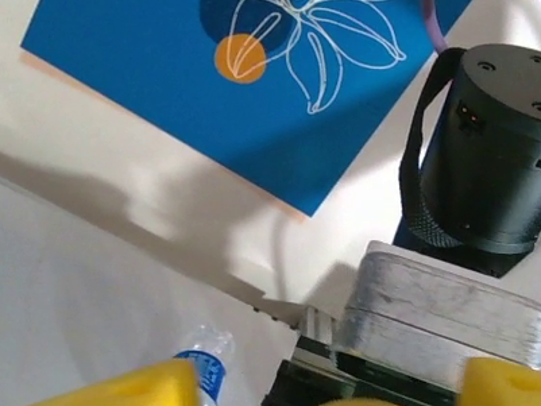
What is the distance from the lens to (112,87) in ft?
2.182

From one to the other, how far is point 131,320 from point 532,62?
1.644 ft

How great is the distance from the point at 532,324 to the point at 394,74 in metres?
0.565

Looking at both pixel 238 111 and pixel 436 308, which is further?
pixel 238 111

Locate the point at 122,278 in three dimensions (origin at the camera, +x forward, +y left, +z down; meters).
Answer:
(0.629, 0.169, 0.086)

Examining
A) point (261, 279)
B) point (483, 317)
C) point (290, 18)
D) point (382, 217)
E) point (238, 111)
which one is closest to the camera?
point (483, 317)

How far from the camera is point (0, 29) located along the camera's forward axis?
2.112 feet

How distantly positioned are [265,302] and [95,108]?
359mm

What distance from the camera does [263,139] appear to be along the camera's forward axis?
68.0 centimetres

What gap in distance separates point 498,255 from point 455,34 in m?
0.488

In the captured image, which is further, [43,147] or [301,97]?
[43,147]

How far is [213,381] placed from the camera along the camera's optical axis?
1.870 ft

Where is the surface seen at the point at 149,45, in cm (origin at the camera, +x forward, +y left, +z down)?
(63.9, 14.3, -18.8)

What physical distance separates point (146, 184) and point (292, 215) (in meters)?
0.198

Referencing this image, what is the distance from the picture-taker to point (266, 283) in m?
0.783

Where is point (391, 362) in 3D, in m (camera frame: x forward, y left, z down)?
(0.107, -0.025, 0.032)

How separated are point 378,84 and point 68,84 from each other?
0.380 meters

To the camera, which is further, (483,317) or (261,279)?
(261,279)

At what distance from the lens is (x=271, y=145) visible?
2.242 ft

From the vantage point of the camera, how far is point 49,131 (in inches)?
27.50

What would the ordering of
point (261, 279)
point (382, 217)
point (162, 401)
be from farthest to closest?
point (261, 279) → point (382, 217) → point (162, 401)

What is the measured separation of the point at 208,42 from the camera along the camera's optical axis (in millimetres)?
632

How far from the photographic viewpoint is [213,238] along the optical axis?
753 millimetres
